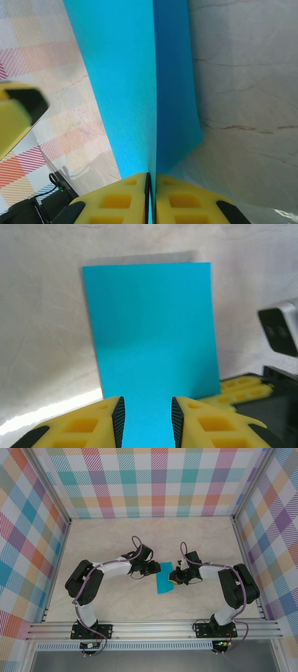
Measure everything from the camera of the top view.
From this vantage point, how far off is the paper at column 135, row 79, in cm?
9.5 centimetres
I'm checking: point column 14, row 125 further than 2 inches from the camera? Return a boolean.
True
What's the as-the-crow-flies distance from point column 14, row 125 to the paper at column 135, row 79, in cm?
6.7 centimetres
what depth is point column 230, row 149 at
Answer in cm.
7.2 centimetres
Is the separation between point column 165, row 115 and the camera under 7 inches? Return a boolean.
True
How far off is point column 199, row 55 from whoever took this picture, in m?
0.066 metres
